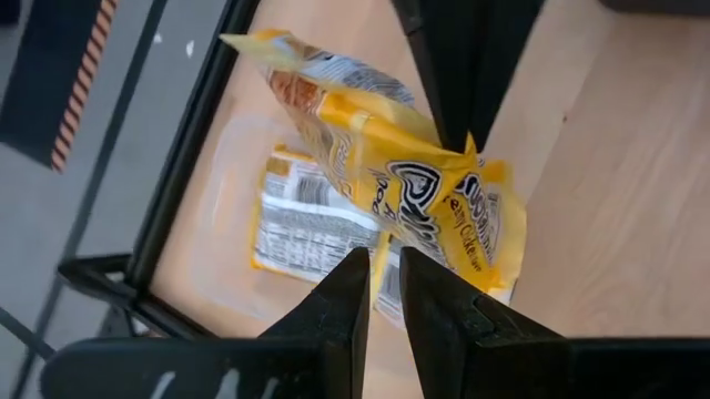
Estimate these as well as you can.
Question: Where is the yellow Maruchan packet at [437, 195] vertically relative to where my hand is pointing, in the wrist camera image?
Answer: Up 19 millimetres.

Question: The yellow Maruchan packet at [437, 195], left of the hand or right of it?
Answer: Right.

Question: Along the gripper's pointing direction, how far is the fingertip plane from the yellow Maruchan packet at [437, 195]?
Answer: 9 millimetres.

